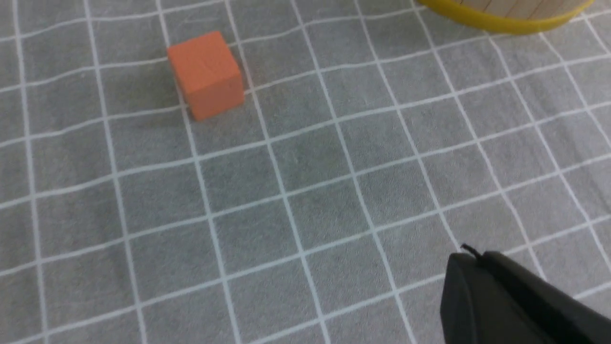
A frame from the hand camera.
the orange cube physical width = 4 cm
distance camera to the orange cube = 26 cm
